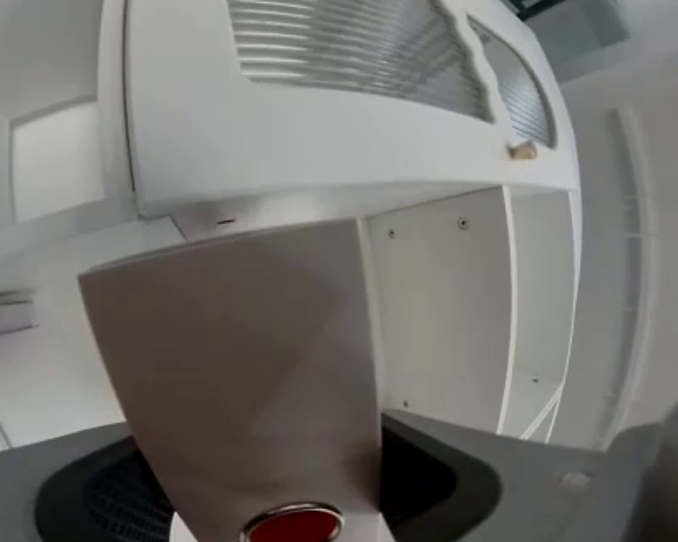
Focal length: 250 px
**Question:** For this image, determine the depth of the box @ 254,367.
**Answer:** 0.049 m

**Question:** Identify the one closer to the camera: the surface at 153,121 or the surface at 329,201.
**Answer:** the surface at 153,121

**Question:** Compute the depth of the surface at 508,294 in camera coordinates.
**Answer:** 0.267 m

**Question:** How far away does the surface at 295,504 sit from the point where this was shot?
**Answer:** 0.055 m

